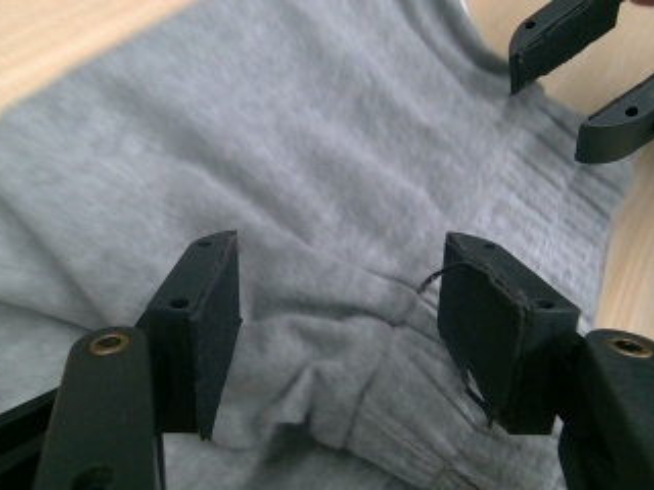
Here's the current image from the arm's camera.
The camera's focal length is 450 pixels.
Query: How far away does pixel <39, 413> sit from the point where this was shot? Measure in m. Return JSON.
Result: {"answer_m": 0.059}
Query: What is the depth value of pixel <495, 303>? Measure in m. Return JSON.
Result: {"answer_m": 0.079}
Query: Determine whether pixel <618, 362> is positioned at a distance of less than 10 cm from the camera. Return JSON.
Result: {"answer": true}
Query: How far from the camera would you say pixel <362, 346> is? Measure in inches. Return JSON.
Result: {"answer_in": 4.6}
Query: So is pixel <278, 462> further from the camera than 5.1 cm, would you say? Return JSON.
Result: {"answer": true}
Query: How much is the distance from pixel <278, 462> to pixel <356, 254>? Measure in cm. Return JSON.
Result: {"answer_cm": 6.5}
